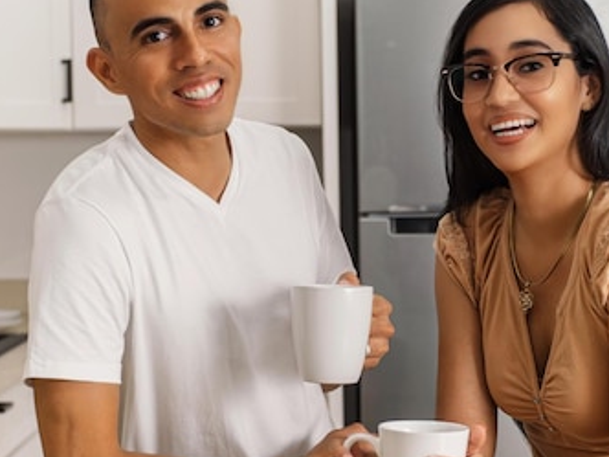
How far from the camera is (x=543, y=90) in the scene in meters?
1.79

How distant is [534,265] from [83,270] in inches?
23.3

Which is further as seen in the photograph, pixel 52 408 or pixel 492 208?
pixel 492 208

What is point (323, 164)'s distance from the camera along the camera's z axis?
3852 mm

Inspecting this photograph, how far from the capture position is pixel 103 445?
1596 mm

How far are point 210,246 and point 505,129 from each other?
401 mm

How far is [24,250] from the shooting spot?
4.35 meters

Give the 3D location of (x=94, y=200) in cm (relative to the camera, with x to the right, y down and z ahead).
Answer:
(-25, -3, 174)

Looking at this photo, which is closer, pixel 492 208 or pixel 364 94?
pixel 492 208

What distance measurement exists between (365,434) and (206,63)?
51 cm

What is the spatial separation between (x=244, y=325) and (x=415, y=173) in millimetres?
1888

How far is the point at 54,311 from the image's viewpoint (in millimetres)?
1633

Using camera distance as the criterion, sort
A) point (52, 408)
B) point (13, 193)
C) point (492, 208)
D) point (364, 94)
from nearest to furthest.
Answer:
point (52, 408), point (492, 208), point (364, 94), point (13, 193)

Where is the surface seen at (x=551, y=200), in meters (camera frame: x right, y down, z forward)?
(0.32, -0.04, 1.85)

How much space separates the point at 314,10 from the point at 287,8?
7 cm

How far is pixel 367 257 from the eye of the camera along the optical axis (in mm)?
3640

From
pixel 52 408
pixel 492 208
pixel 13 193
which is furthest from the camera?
pixel 13 193

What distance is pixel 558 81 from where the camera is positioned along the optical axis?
180 centimetres

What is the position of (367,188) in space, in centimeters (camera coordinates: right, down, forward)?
(16, -10, 365)

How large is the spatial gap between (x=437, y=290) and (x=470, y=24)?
366mm

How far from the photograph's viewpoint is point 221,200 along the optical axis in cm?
185

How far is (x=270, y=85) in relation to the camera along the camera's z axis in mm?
3857

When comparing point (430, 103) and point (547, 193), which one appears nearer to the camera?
point (547, 193)
